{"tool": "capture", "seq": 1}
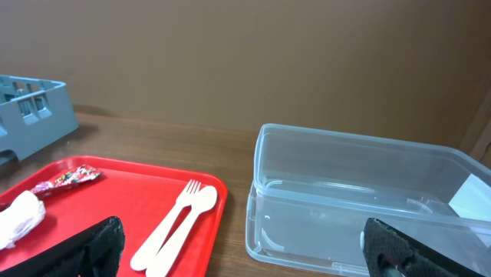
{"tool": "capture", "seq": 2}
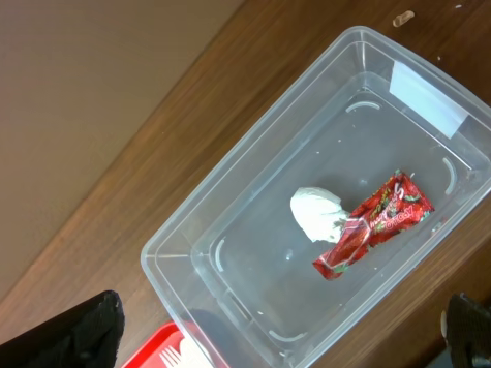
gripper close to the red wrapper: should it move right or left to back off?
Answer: left
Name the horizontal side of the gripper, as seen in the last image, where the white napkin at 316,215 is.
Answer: right
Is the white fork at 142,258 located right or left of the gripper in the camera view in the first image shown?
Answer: left
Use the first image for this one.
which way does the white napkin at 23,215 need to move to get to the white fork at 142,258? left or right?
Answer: right
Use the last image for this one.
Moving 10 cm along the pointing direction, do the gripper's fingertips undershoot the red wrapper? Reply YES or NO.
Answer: YES
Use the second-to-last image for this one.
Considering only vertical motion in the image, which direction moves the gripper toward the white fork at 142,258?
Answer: down
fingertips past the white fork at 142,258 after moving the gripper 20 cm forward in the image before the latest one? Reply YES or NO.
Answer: YES
